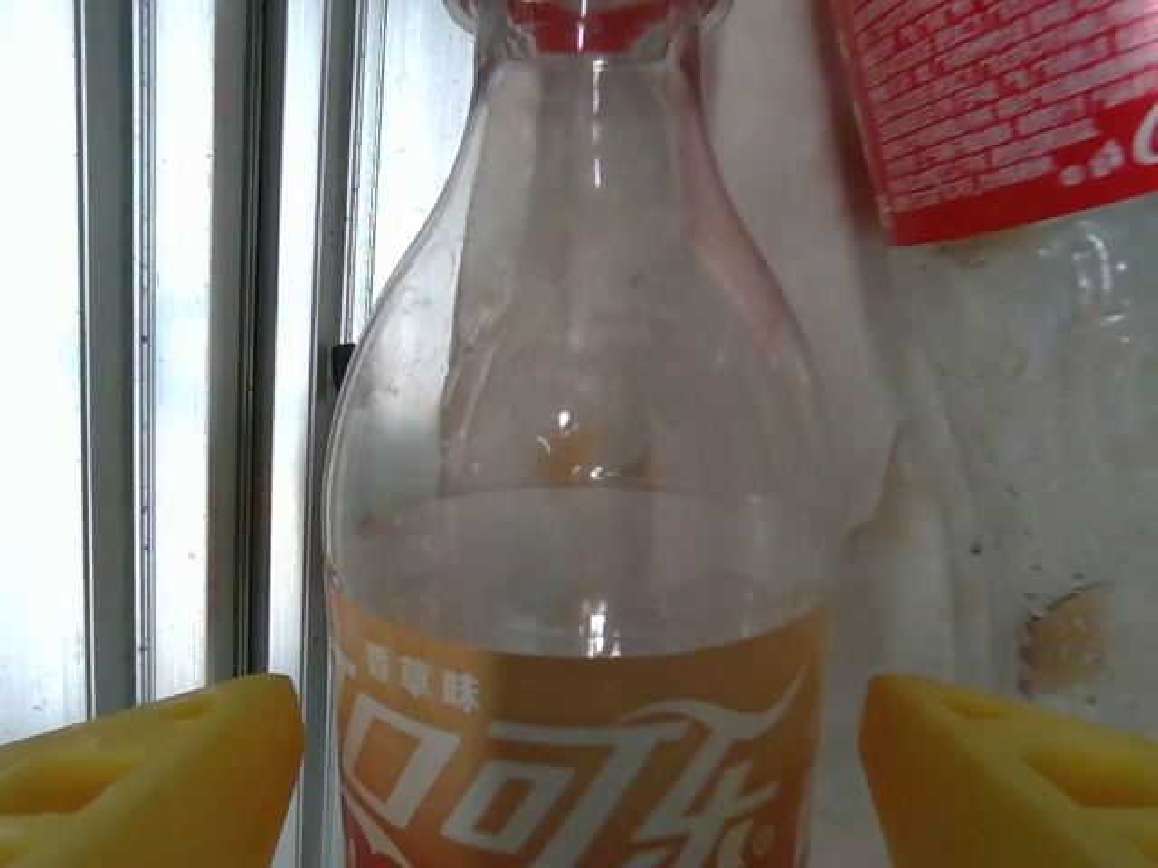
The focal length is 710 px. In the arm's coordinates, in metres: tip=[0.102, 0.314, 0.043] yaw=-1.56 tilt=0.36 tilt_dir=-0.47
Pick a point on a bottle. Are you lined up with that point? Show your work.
Bottle: pixel (1006, 116)
Going straight down, the gripper lands at: (584, 710)
Error right in the picture ≈ 0.050 m
Error up in the picture ≈ 0.074 m
Picture right, in the arm's axes = (cos(yaw), sin(yaw)) = (cos(-1.56), sin(-1.56)) = (0.011, -1.000)
Picture up, in the arm's axes = (-sin(yaw), cos(yaw)) = (1.000, 0.011)
Move = error right * picture right + error up * picture up = 0.050 * (0.011, -1.000) + 0.074 * (1.000, 0.011) = (0.075, -0.049) m
Goal = tip + move = (0.102, 0.314) + (0.075, -0.049) = (0.177, 0.265) m
Length of the move = sqrt(0.075^2 + (-0.049)^2) = 0.090 m
Lined up (within 0.02 m)? 0.090 >= 0.02, so no
